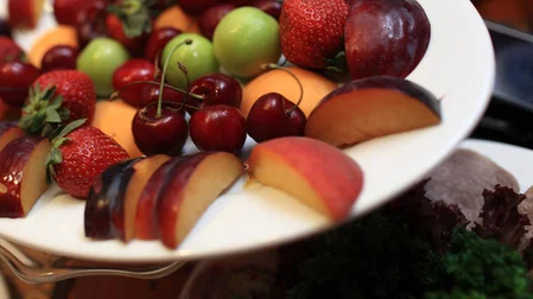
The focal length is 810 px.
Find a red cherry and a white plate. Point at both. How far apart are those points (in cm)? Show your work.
Red cherry: at (274, 118), depth ≈ 35.3 cm
White plate: at (257, 207), depth ≈ 32.5 cm
Difference across the image ≈ 3.6 cm
Depth difference = 35.3 − 32.5 = 2.8 cm
Distance = √(difference across the image² + depth difference²) = √(3.6² + 2.8²) = 4.6 cm
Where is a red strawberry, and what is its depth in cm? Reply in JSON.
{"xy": [311, 26], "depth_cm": 38.0}
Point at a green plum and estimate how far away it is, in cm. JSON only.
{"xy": [246, 42], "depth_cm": 39.8}
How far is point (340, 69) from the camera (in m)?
0.38
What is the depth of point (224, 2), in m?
0.45
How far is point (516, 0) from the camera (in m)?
0.51
